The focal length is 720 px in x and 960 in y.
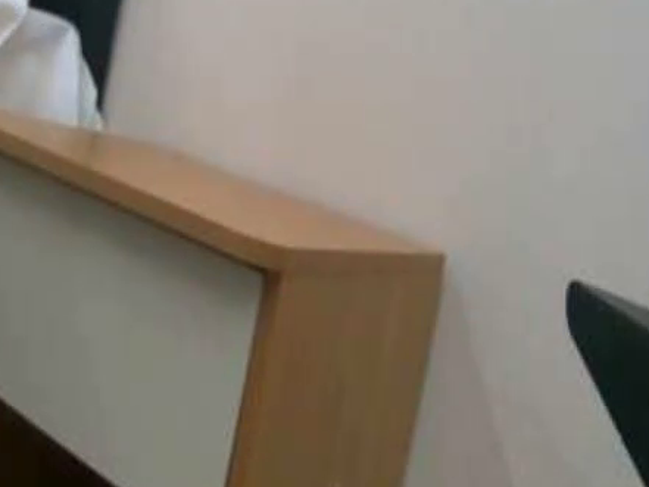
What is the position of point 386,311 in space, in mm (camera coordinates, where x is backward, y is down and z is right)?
(-613, 43, 49)

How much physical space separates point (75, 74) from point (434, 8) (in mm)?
435

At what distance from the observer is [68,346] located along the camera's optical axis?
0.518m

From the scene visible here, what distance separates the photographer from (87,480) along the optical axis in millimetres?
874

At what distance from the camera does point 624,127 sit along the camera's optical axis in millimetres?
668

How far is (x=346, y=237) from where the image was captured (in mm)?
613

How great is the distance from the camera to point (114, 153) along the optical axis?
635 mm

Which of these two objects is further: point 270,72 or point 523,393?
point 270,72

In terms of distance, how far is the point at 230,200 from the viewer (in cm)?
57.2

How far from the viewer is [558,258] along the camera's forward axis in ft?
2.259

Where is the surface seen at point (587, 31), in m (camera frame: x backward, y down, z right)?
(-0.681, -0.142, 0.232)

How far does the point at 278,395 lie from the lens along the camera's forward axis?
0.472m

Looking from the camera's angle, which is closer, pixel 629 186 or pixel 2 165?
pixel 2 165

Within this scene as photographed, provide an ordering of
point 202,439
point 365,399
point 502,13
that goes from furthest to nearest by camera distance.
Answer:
1. point 502,13
2. point 365,399
3. point 202,439

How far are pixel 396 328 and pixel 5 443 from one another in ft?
1.440

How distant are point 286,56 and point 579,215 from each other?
0.333 m

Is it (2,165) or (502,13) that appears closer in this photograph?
(2,165)

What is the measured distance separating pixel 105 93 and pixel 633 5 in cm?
62.2

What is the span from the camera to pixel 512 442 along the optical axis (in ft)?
2.307

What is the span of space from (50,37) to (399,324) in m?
0.498

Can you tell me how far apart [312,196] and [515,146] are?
215 millimetres

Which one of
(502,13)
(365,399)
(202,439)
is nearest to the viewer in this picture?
(202,439)

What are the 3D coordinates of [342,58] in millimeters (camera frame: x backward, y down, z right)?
(-787, -150, 16)
